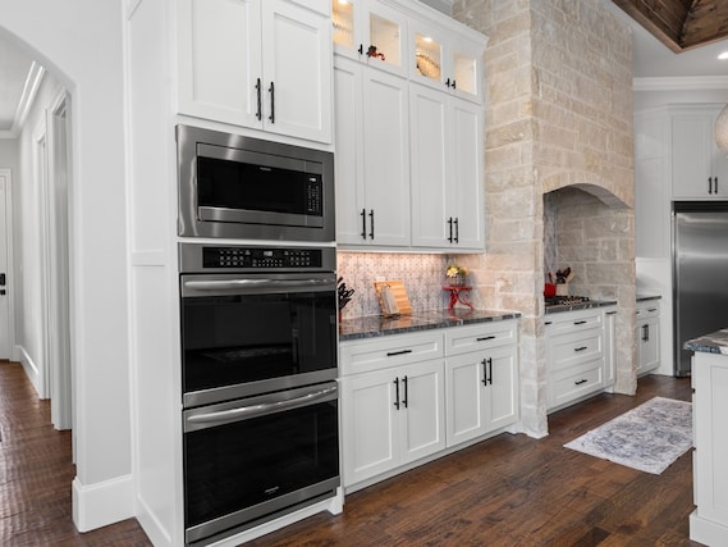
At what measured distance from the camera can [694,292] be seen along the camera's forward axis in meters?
5.31

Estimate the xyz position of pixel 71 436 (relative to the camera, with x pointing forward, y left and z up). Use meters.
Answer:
(3.84, 2.18, -1.21)

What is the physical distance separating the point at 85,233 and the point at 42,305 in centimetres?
280

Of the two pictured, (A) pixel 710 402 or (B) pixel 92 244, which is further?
(B) pixel 92 244

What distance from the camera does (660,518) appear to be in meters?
2.43

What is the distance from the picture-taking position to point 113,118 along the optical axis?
8.57ft

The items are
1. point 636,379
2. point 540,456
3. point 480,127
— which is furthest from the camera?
point 636,379

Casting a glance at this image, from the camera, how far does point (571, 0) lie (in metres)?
3.93

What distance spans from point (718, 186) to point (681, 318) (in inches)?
57.2

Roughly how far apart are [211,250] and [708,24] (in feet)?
15.6

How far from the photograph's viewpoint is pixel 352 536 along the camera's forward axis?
2348 mm

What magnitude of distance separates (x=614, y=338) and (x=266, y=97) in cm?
379

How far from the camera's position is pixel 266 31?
235 centimetres

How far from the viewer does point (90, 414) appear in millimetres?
2557

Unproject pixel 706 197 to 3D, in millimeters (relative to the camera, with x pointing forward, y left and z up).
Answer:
(5316, -3668, 807)

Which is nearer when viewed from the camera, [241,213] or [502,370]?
[241,213]

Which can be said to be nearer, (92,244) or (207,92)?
(207,92)

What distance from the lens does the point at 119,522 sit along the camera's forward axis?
8.46 feet

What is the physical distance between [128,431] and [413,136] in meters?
2.43

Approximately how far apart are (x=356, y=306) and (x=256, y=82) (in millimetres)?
1702

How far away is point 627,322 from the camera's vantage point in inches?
179

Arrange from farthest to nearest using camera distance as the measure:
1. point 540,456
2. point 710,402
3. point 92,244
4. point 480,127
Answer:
point 480,127 → point 540,456 → point 92,244 → point 710,402

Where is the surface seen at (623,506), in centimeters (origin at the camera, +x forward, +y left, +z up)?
(255, -133, -119)
